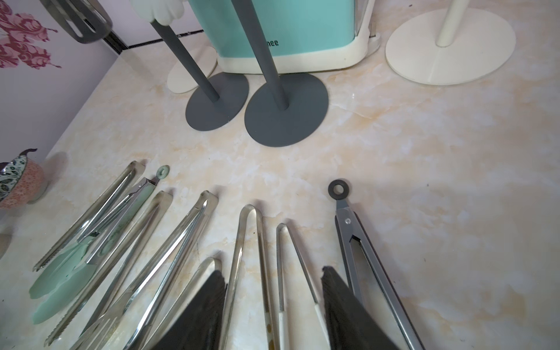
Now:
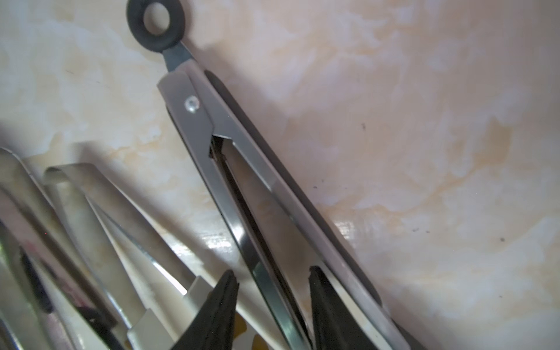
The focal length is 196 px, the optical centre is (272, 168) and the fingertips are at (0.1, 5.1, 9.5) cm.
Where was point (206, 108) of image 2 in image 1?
[352, 224]
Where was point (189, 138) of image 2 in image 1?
[342, 233]
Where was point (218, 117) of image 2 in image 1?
[356, 229]
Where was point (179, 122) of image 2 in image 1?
[340, 225]
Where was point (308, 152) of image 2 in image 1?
[392, 261]
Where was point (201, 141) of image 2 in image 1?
[347, 236]
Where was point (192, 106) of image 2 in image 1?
[347, 222]
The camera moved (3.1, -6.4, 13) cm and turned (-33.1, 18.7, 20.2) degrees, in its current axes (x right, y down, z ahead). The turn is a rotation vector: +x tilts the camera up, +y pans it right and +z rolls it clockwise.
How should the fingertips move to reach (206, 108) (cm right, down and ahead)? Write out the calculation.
Same point in image 1: (352, 224)
Lens distortion: small
Without the rotation = (352, 224) rotated by (33.1, -18.7, -20.2) degrees = (279, 90)
Parallax in x = 279 - 206 = 73 px
Pixels from centre = 279 - 272 = 7 px
Depth = (focal length * move right - pixels from centre * move ahead) / parallax = (196 * 3.1 - 7 * 13) / 73 = (607.6 - 91) / 73 = 516.6 / 73 = 7.1 cm
Right of the camera ~ -2.4 cm
Down from the camera ~ -2.0 cm
Offset = (right, down, depth) - fingertips = (-2.4, -2.0, 7.1) - (0.1, 5.1, 9.5) = (-2.5, -7.1, -2.4) cm
Would closing now pinch that exact spot? no
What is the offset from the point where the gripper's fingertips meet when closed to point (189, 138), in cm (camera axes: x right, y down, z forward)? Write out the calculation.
Same point in image 1: (342, 233)
Lens distortion: small
Without the rotation = (342, 233) rotated by (33.1, -18.7, -20.2) degrees = (272, 102)
Parallax in x = 272 - 189 = 83 px
Pixels from centre = 272 - 272 = 0 px
Depth = (focal length * move right - pixels from centre * move ahead) / parallax = (196 * 3.1 - 0 * 13) / 83 = (607.6 - 0) / 83 = 607.6 / 83 = 7.3 cm
Right of the camera = (x - centre x) * depth / focal length = (189 - 272) * 7.3 / 196 = -3.1 cm
Down from the camera = (y - centre y) * depth / focal length = (138 - 168) * 7.3 / 196 = -1.1 cm
Offset = (right, down, depth) - fingertips = (-3.1, -1.1, 7.3) - (0.1, 5.1, 9.5) = (-3.2, -6.2, -2.2) cm
Would closing now pinch that exact spot? no
